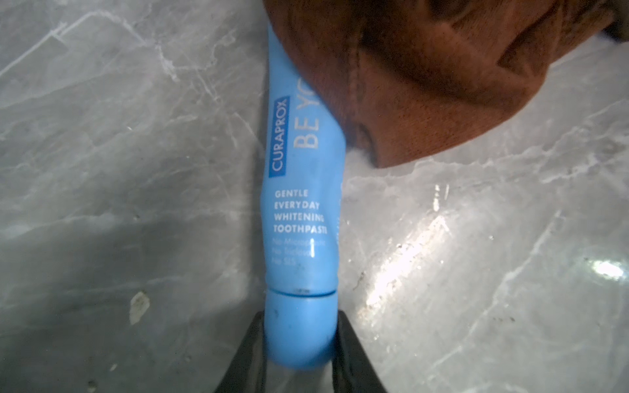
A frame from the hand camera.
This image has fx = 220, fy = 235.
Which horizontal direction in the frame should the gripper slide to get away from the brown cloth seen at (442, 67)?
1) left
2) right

1

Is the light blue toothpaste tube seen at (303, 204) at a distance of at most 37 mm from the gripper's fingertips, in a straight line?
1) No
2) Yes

1

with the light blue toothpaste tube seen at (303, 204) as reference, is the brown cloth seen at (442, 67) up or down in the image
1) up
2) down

1

